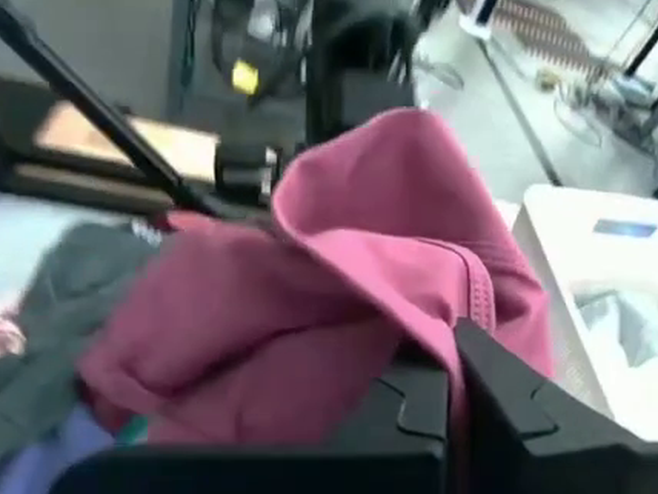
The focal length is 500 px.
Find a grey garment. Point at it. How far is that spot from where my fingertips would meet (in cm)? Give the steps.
Where the fingertips would meet: at (440, 342), depth ≈ 10.9 cm
Grey garment: at (617, 311), depth ≈ 53.0 cm
Ahead = object depth - fingertip depth = 53.0 - 10.9 = 42.1 cm
Right of the fingertips ≈ 23.0 cm
Down from the fingertips ≈ 3.9 cm
Distance = √(ahead² + right² + down²) = √(42.1² + 23.0² + 3.9²) = 48.1 cm
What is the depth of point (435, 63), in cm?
322.0
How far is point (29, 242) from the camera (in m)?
0.504
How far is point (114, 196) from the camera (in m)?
0.566
